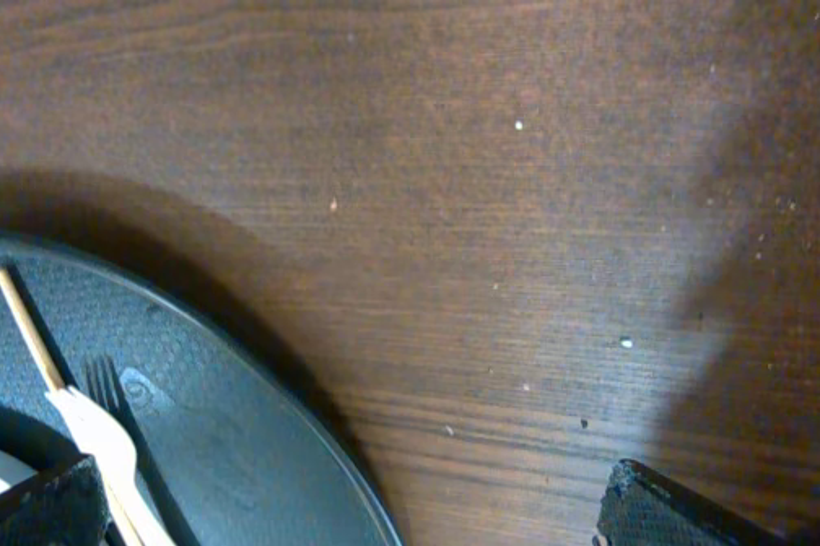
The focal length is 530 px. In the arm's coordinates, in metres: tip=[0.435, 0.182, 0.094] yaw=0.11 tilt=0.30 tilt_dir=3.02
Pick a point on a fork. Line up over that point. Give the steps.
Fork: at (103, 439)
Going straight down, the gripper lands at: (438, 292)
Error right in the image ≈ -0.155 m
Error up in the image ≈ -0.092 m
Image right, in the arm's axes = (cos(yaw), sin(yaw)) = (cos(0.11), sin(0.11)) = (0.994, 0.110)
Image up, in the arm's axes = (-sin(yaw), cos(yaw)) = (-0.110, 0.994)
Move = error right * image right + error up * image up = -0.155 * (0.994, 0.110) + (-0.092) * (-0.110, 0.994) = (-0.144, -0.108) m
Target = tip + move = (0.435, 0.182) + (-0.144, -0.108) = (0.291, 0.074) m
Distance to move = sqrt((-0.144)^2 + (-0.108)^2) = 0.180 m
Lined up already (within 0.02 m)? 0.180 >= 0.02, so no
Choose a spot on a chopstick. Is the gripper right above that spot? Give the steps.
Chopstick: at (26, 327)
Going straight down, the gripper lands at: (438, 292)
Error right in the image ≈ -0.187 m
Error up in the image ≈ -0.037 m
Image right, in the arm's axes = (cos(yaw), sin(yaw)) = (cos(0.11), sin(0.11)) = (0.994, 0.110)
Image up, in the arm's axes = (-sin(yaw), cos(yaw)) = (-0.110, 0.994)
Move = error right * image right + error up * image up = -0.187 * (0.994, 0.110) + (-0.037) * (-0.110, 0.994) = (-0.182, -0.057) m
Target = tip + move = (0.435, 0.182) + (-0.182, -0.057) = (0.253, 0.125) m
Distance to move = sqrt((-0.182)^2 + (-0.057)^2) = 0.191 m
Lined up (within 0.02 m)? 0.191 >= 0.02, so no
